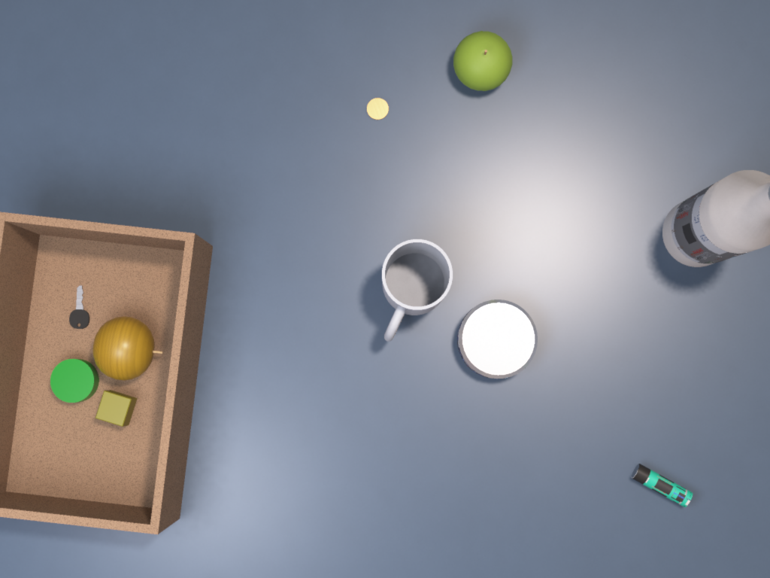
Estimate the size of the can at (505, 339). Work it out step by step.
Actual span ≈ 8.5 cm
Opposite edges: (457, 339), (537, 339)
Span in the image = 537 − 457 = 80 px
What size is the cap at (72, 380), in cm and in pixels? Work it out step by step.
Actual span ≈ 5.1 cm
Opposite edges: (50, 380), (98, 380)
Span in the image = 98 − 50 = 48 px
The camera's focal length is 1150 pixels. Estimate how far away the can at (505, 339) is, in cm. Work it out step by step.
Distance from the camera = focal length × actual span / span in the image = 1150 × 8.5 / 80 = 122.2 cm
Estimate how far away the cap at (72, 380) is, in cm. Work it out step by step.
Distance from the camera = focal length × actual span / span in the image = 1150 × 5.1 / 48 = 122.2 cm
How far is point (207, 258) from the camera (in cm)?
123.9
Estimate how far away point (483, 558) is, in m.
1.244
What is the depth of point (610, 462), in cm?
125.1
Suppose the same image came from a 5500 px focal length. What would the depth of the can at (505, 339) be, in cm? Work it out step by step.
Distance from the camera = focal length × actual span / span in the image = 5500 × 8.5 / 80 = 584.4 cm
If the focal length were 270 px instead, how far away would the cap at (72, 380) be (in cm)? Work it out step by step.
Distance from the camera = focal length × actual span / span in the image = 270 × 5.1 / 48 = 28.7 cm
